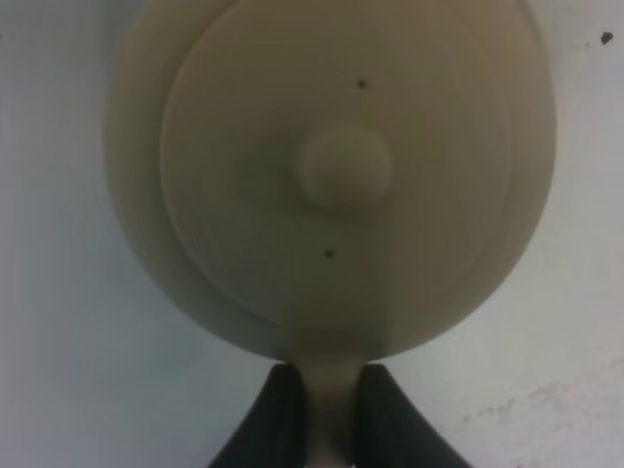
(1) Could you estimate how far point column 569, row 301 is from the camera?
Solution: 18.0 centimetres.
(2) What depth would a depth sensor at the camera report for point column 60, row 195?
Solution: 17.1 centimetres.
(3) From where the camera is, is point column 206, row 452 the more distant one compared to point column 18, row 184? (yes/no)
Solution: Yes.
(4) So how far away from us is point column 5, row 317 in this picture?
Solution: 18.4 centimetres.
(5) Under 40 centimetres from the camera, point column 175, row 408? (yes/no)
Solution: Yes.
